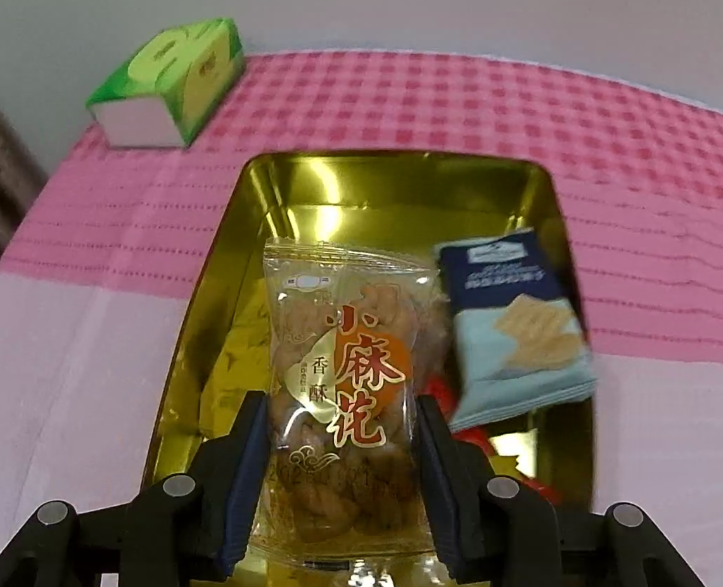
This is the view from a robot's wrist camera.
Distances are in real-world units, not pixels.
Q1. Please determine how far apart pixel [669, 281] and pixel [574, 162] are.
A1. 4.5in

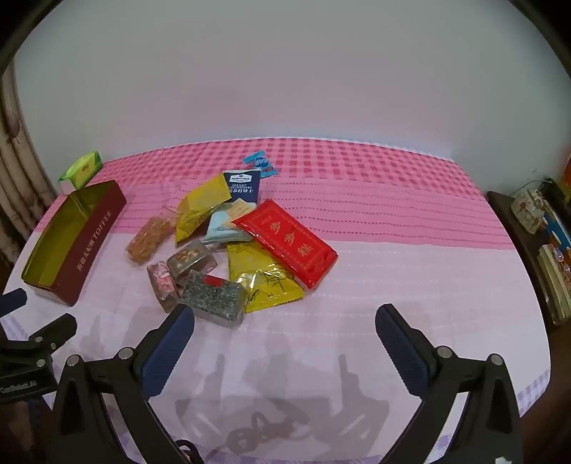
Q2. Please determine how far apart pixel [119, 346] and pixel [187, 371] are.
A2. 3.7in

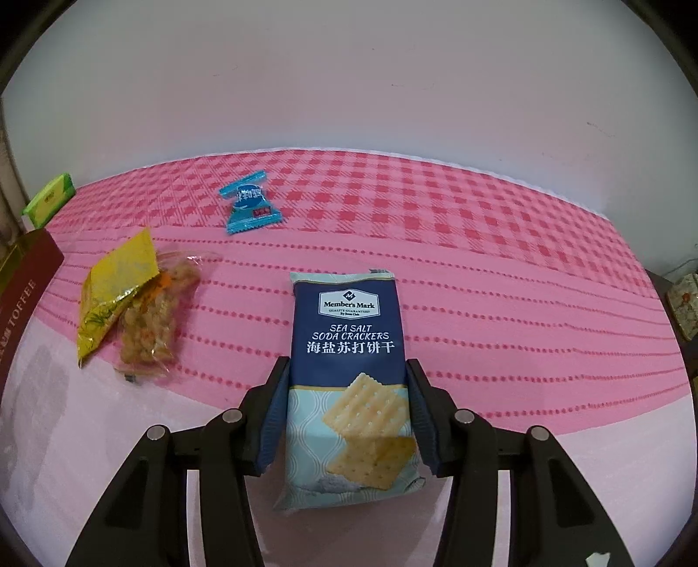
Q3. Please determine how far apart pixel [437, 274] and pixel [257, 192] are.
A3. 5.8in

